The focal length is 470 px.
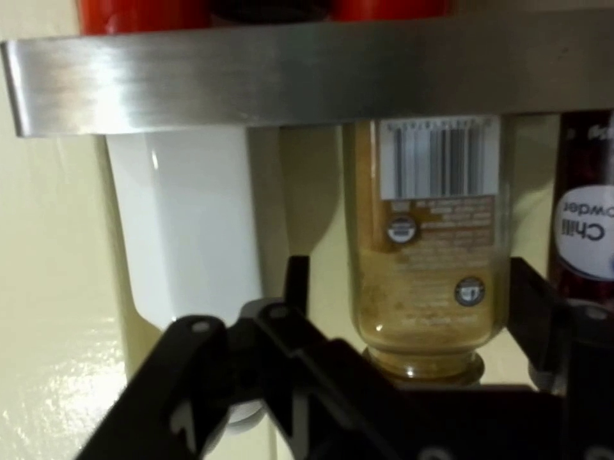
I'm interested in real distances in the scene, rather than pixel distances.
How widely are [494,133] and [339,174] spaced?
8.7cm

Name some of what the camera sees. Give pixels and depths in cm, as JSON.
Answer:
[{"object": "spice bottle", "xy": [428, 255], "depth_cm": 14.0}, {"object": "white container", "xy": [191, 224], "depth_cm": 15.6}]

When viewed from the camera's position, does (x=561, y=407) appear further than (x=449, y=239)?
No

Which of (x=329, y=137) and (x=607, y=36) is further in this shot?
(x=329, y=137)

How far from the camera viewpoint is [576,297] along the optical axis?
15.5cm

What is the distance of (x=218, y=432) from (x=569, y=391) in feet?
0.254

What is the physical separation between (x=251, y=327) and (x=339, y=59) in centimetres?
7.4

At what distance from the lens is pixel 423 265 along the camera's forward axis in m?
0.141

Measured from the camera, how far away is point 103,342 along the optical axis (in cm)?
21.4

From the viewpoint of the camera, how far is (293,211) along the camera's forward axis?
0.213 meters

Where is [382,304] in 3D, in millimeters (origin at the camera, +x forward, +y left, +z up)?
(146, -24, -23)

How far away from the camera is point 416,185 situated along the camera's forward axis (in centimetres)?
13.6

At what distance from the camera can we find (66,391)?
220mm

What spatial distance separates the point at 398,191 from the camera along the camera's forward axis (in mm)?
137

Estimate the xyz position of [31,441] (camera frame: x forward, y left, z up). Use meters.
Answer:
(0.227, 0.132, -0.101)

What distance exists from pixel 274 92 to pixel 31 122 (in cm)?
6.5

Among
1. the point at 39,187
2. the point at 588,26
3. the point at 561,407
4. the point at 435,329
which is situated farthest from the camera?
the point at 39,187

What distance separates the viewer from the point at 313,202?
8.37 inches
